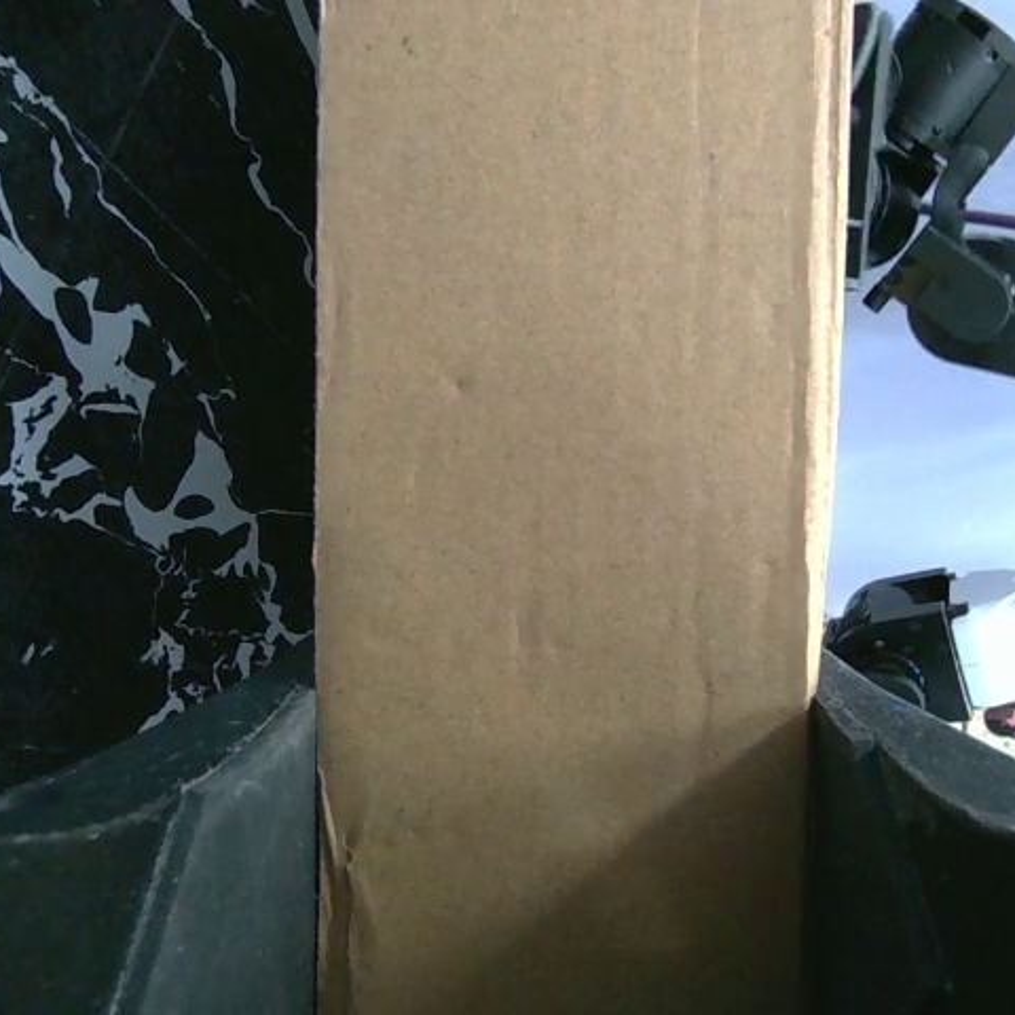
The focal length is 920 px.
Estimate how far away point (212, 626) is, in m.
0.187
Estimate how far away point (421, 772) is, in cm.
10.1
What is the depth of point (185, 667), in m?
0.180
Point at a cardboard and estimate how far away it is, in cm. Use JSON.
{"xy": [584, 149], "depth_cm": 9.7}
